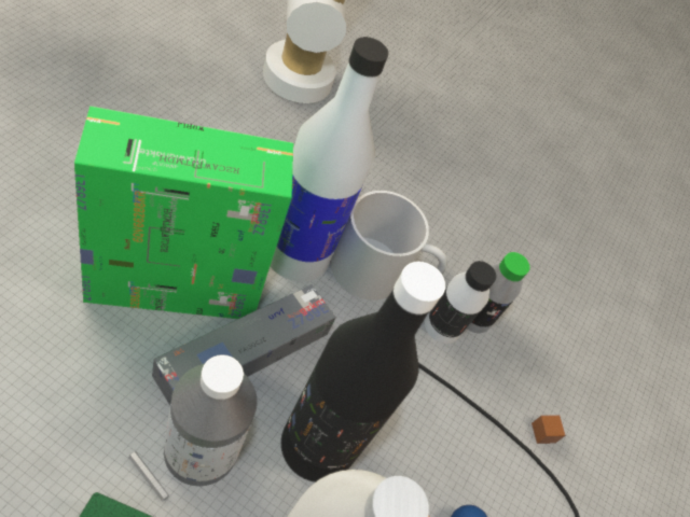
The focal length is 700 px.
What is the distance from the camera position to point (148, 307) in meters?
0.72

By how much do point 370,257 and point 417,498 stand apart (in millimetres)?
404

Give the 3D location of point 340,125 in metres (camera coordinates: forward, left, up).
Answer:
(0.624, 0.004, 0.118)

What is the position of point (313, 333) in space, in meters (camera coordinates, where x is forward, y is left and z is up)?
(0.729, 0.033, -0.078)

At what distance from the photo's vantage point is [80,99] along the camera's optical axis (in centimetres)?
86.3

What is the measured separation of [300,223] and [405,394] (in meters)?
0.25

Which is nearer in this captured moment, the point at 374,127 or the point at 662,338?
the point at 662,338

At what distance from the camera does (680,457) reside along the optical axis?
0.79m

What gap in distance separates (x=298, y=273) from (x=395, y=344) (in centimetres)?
30.4

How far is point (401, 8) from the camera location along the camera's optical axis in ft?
3.78

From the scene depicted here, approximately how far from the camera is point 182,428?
0.55 m

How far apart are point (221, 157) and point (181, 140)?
35 millimetres

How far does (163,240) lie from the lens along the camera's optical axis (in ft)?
2.07

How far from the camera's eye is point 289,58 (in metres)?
0.93

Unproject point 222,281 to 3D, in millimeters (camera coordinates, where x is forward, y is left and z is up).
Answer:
(687, 118, -23)

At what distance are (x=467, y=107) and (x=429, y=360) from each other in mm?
448

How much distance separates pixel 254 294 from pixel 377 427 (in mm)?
206

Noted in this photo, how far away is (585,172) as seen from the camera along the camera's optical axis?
1.04 meters

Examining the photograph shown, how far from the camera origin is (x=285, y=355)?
0.73 meters
